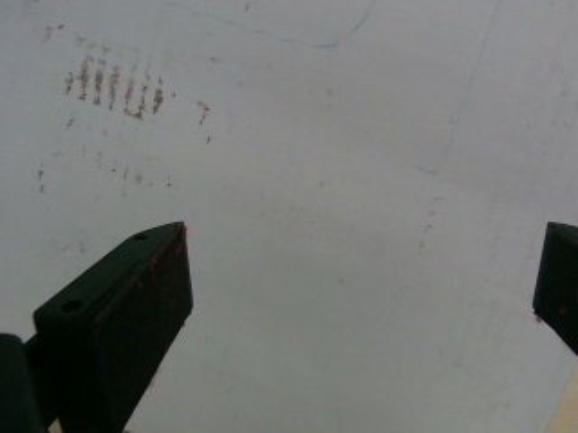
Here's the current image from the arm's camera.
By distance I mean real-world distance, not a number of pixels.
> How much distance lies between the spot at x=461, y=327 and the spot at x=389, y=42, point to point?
I'd say 7.8 inches.
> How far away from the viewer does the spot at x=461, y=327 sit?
Its depth is about 10.3 inches.
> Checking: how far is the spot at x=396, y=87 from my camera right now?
It's roughly 10.0 inches from the lens.
